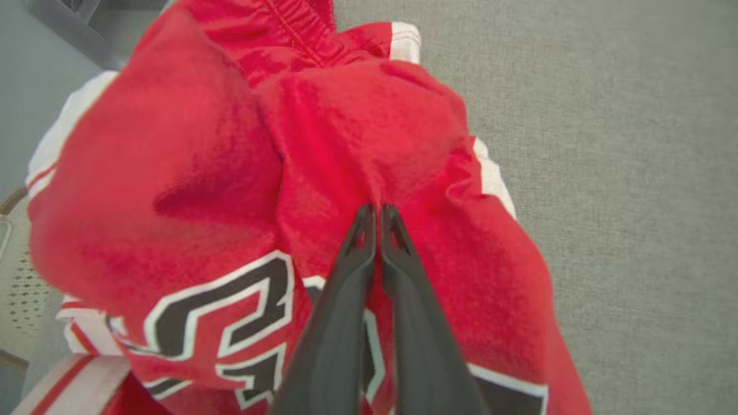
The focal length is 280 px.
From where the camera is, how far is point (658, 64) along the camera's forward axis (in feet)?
0.644

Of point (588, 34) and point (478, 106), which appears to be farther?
point (588, 34)

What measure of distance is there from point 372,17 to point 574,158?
0.558ft

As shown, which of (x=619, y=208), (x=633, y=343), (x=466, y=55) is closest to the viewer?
(x=633, y=343)

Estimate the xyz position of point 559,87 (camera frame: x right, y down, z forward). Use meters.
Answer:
(0.129, -0.074, 0.186)

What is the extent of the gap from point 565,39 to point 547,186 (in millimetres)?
125

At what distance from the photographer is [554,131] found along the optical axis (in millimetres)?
175

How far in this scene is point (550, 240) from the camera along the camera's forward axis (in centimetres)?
15.5

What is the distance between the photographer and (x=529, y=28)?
20.7cm

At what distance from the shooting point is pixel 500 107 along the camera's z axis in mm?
181

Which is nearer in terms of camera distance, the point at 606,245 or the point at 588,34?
the point at 606,245

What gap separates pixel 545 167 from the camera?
0.551 feet

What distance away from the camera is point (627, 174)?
0.166 metres

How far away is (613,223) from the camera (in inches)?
6.20

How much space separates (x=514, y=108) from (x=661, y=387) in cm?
17.3

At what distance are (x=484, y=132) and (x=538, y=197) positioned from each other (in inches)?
2.00

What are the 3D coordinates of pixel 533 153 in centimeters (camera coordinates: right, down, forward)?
(10.1, -2.7, 17.1)

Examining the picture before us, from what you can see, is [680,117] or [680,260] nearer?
[680,260]

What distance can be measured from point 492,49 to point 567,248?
0.143 metres

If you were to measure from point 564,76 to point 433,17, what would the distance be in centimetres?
10.3

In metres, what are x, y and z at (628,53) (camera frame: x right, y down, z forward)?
(0.194, -0.108, 0.200)

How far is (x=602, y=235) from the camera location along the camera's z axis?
156 millimetres

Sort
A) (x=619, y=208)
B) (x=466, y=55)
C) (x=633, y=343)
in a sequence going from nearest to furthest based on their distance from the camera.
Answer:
(x=633, y=343) < (x=619, y=208) < (x=466, y=55)
